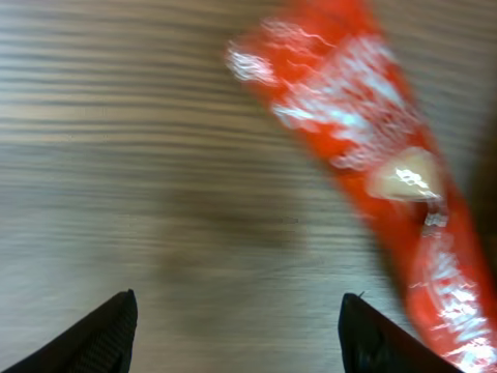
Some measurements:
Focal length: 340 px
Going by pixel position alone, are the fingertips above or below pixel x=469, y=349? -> above
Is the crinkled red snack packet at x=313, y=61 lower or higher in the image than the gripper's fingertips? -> higher
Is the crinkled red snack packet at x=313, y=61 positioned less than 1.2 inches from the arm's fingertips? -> no
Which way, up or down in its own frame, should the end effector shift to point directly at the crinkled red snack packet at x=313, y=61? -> up
